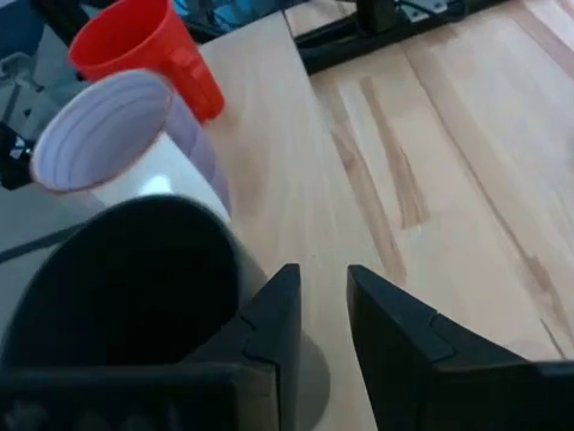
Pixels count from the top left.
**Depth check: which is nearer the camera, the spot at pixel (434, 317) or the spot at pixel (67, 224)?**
spot at pixel (434, 317)

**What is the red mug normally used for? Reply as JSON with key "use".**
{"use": "holding drinks"}

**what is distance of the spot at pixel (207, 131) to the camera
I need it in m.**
0.337

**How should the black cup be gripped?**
Put one finger inside the rim and one outside, then close gently on the wall.

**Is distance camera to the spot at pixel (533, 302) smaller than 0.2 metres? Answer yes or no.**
No.

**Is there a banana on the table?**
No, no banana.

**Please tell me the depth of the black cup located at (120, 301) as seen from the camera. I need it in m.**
0.144

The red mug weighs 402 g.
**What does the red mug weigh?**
402 g

